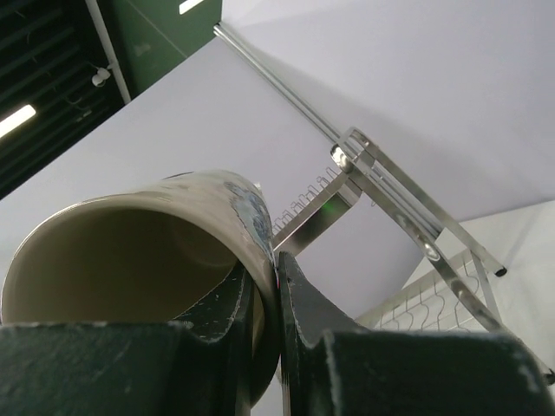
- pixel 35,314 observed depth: 11.7 cm
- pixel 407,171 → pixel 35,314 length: 97.6 cm
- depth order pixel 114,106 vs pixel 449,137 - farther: pixel 114,106
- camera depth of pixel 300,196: 99.7 cm
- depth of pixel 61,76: 213.7 cm
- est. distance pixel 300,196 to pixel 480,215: 48.4 cm
